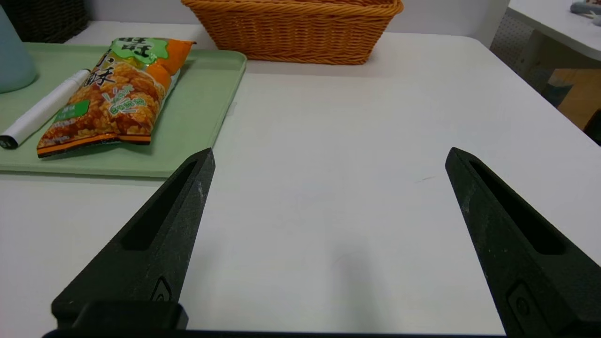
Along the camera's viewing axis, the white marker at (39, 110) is 0.31 m out.
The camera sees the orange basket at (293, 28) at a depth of 0.41 m.
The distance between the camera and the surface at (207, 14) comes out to 0.39 m.
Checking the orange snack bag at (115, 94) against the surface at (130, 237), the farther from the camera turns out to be the orange snack bag at (115, 94).
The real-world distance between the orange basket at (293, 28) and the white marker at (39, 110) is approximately 0.30 m.
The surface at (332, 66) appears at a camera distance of 0.45 m.
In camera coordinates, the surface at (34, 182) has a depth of 0.26 m.
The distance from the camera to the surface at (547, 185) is 0.27 m.
